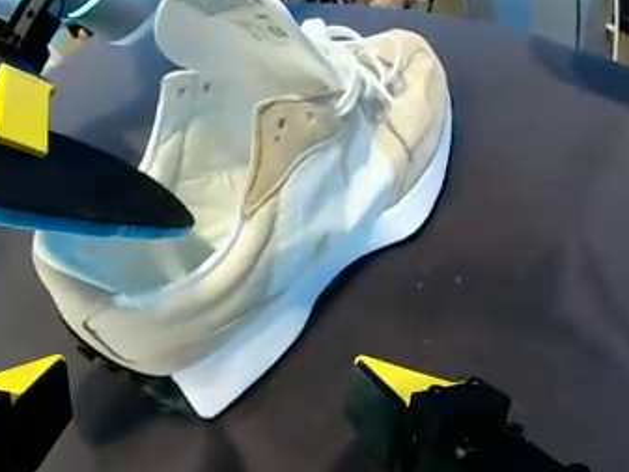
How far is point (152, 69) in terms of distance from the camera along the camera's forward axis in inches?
19.84

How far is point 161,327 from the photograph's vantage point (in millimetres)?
146

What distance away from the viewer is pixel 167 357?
16.1 cm

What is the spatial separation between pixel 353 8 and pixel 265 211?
40.1cm

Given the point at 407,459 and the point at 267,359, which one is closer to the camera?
the point at 407,459

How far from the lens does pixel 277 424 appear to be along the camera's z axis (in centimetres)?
18.5

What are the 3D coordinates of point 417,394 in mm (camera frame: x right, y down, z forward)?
(27, 38, 89)

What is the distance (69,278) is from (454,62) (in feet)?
1.113

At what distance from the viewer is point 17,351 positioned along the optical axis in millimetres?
251

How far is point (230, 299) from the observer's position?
0.507 ft

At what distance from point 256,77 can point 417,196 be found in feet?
0.360

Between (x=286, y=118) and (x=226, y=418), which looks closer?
(x=286, y=118)

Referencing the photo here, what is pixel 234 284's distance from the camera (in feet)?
0.494

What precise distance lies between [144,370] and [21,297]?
0.229m

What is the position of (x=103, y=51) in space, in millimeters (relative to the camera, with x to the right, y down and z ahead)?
(-429, -398, 683)

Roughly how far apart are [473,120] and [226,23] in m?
0.197

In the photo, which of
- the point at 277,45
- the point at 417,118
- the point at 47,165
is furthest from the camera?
the point at 417,118

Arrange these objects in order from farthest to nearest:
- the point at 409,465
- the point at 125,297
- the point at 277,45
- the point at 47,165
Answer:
the point at 277,45, the point at 125,297, the point at 47,165, the point at 409,465

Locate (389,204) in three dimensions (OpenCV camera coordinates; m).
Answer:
(0.041, -0.016, 0.211)

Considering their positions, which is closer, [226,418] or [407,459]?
[407,459]

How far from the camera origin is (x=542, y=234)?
20.7cm

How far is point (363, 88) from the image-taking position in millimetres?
185

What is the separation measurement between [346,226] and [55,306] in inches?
9.82
